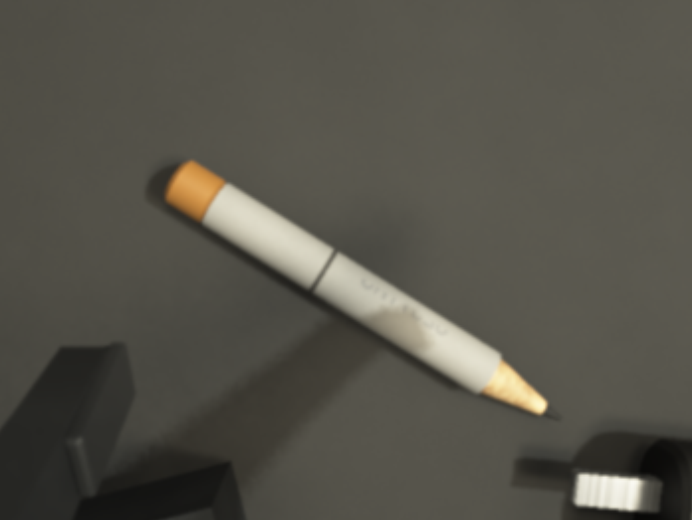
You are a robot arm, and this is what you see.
i need the depth for the spot at 496,260
17.3 cm
How far away does the pen at 347,286 sit from the point where this was shot?
16.2 cm
What's the depth of the spot at 298,243 in this frame?
16.2 cm
